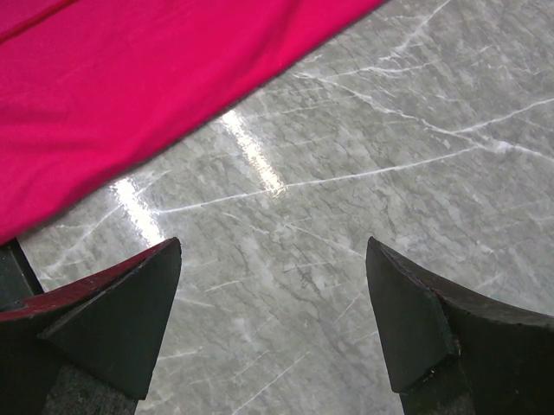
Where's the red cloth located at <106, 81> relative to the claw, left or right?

left

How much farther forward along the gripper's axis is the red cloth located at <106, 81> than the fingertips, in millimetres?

The red cloth located at <106, 81>: 217 mm.

